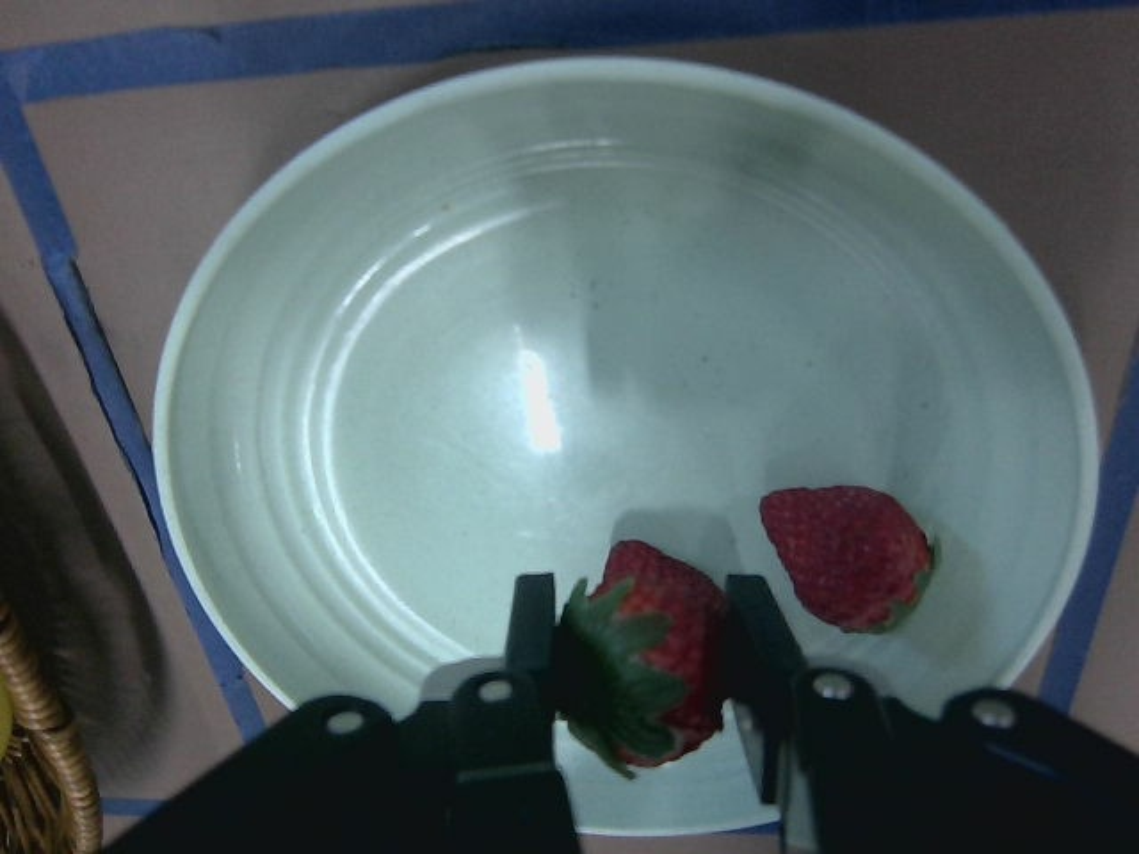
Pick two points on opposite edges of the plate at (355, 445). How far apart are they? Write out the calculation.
True span ~ 18.2 cm
Edge pixels: (159, 388), (1088, 384)
Apparent span = sqrt((1088 - 159)**2 + (388 - 384)**2) = 929 px
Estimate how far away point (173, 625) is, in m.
0.241
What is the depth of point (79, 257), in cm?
18.4
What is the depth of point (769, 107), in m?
0.137
